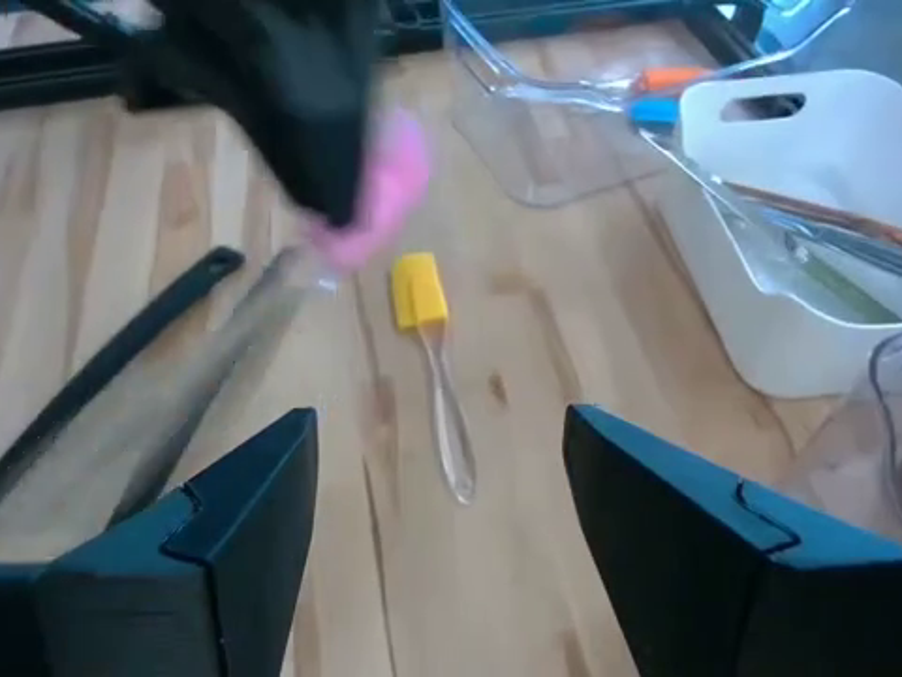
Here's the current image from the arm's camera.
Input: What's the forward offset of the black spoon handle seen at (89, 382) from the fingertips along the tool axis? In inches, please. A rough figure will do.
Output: around 9 inches
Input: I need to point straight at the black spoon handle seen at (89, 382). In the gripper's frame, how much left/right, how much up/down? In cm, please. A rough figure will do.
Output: left 19 centimetres; down 9 centimetres
